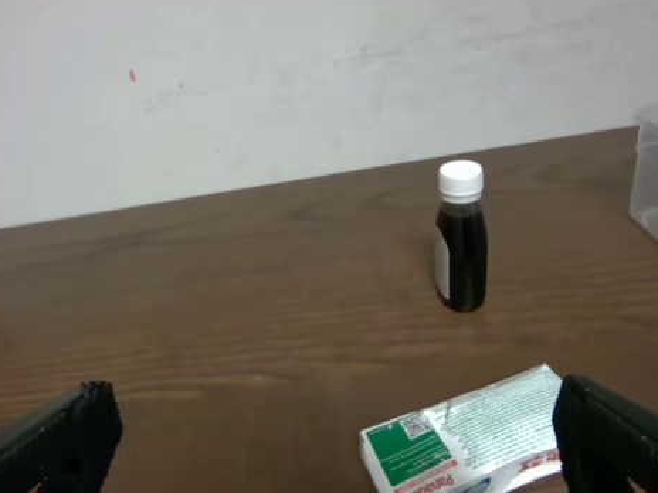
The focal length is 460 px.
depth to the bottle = 13 in
